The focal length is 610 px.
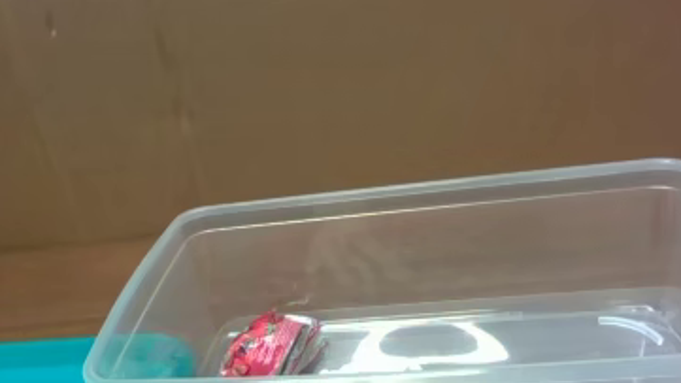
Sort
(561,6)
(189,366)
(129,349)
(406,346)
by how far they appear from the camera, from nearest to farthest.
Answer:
(129,349) < (189,366) < (406,346) < (561,6)

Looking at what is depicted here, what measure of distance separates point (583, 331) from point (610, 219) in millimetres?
71

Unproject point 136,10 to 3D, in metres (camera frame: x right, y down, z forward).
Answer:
(-0.186, -0.164, 0.550)

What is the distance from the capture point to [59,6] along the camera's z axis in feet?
1.795

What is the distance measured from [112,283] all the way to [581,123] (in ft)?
1.508

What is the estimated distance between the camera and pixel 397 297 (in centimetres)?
42.8

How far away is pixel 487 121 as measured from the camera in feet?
1.954

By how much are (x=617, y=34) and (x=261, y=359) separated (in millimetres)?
420

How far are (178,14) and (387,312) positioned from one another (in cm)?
32.7

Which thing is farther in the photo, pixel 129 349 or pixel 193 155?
pixel 193 155

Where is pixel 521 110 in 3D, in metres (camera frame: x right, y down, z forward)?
(0.163, -0.073, 0.592)

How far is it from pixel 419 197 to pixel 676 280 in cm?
15.7

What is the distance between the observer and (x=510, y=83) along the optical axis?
582mm

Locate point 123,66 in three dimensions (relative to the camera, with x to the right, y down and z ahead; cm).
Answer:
(-20.6, -11.8, 56.9)

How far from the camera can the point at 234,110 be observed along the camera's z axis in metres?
0.587

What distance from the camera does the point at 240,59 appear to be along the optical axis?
1.868 ft

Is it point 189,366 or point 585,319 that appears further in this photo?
point 585,319

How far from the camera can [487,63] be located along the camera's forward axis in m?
0.574

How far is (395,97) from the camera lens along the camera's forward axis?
0.585 metres

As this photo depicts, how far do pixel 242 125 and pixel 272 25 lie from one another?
0.098 meters

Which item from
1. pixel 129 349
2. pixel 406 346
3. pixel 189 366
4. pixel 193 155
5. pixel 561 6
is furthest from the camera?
pixel 193 155

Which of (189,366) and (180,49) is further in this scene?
(180,49)

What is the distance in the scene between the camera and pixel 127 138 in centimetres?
59.7
